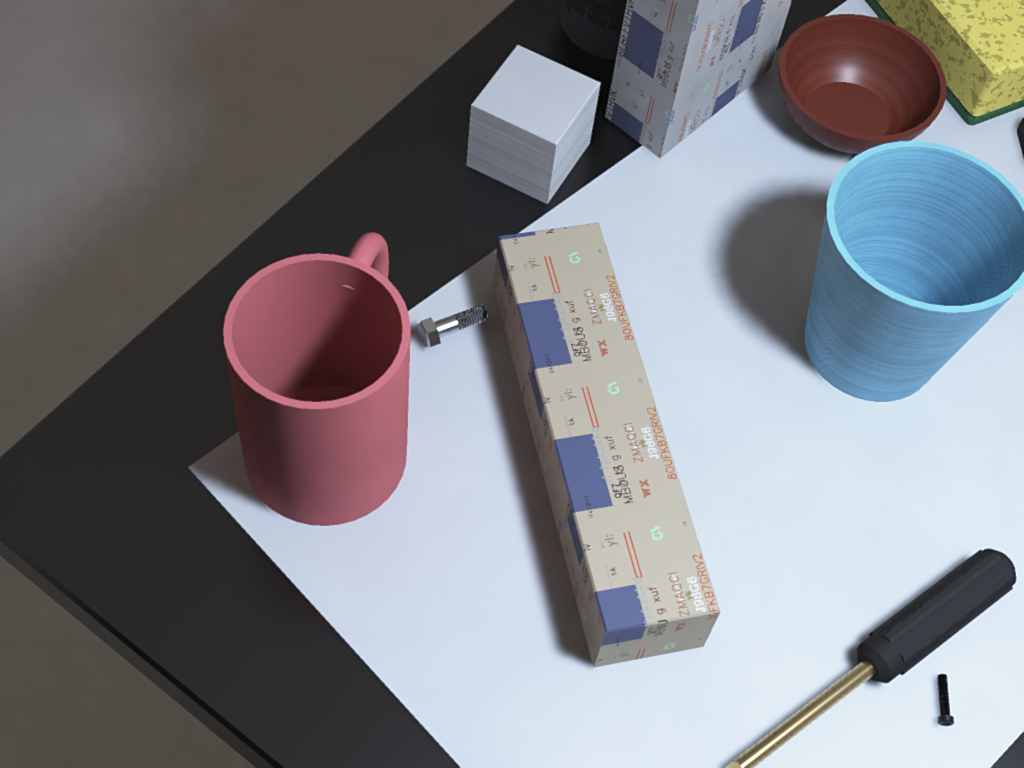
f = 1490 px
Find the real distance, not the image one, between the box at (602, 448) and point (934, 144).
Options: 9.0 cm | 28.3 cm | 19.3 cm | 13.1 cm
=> 19.3 cm
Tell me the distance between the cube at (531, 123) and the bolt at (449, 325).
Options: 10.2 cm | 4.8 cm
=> 10.2 cm
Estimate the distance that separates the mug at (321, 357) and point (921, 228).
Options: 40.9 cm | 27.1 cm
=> 27.1 cm
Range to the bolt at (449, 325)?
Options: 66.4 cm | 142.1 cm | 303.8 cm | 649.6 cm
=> 66.4 cm
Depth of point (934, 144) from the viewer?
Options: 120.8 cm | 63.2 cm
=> 63.2 cm
